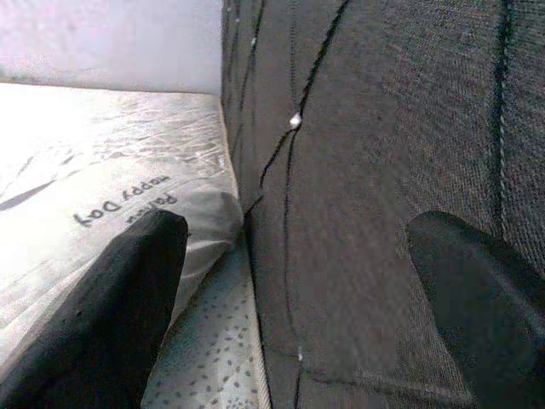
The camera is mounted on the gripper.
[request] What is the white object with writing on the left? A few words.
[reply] A white pillow
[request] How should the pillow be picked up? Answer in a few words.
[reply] Pinch its soft edge and lift
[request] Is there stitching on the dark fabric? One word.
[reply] Yes
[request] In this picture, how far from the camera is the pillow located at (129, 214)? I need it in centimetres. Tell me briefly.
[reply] The pillow located at (129, 214) is at a depth of 45.8 cm.
